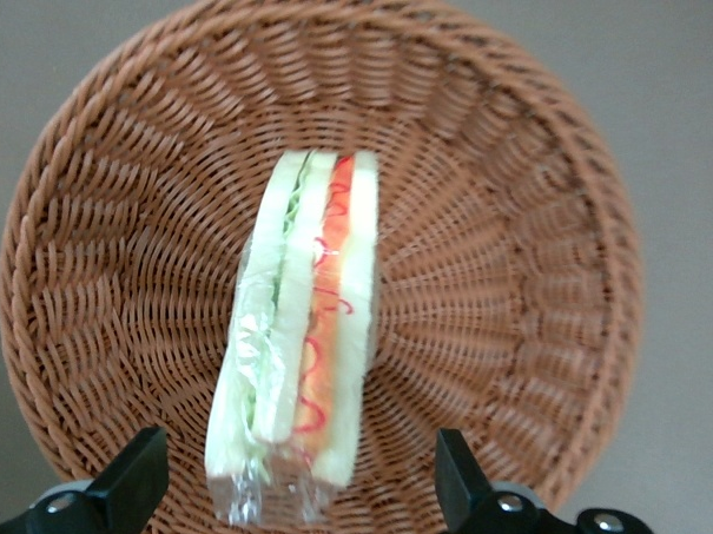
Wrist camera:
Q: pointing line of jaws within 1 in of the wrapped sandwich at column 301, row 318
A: no
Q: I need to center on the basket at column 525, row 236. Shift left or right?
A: right
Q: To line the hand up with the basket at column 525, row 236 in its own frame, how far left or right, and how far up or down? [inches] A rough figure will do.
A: right by 4 in, up by 3 in
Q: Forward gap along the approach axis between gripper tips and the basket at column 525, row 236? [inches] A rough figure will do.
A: 3 in
